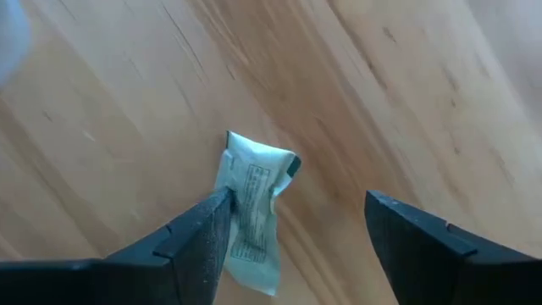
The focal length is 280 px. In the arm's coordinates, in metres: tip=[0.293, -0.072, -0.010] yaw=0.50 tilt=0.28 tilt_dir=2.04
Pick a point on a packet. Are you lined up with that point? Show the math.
Packet: at (258, 168)
Spot straight below the gripper: (301, 197)
Gap right in the image ≈ -0.017 m
Gap up in the image ≈ 0.013 m
Image right, in the arm's axes = (cos(yaw), sin(yaw)) = (cos(0.50), sin(0.50)) = (0.878, 0.479)
Image up, in the arm's axes = (-sin(yaw), cos(yaw)) = (-0.479, 0.878)
Move = gap right × image right + gap up × image up = -0.017 × (0.878, 0.479) + 0.013 × (-0.479, 0.878) = (-0.021, 0.003) m
Goal = tip + move = (0.293, -0.072) + (-0.021, 0.003) = (0.272, -0.069) m
Length of the move = √((-0.021)² + 0.003²) = 0.021 m
Lined up (within 0.02 m)? 0.021 ≥ 0.02, so no
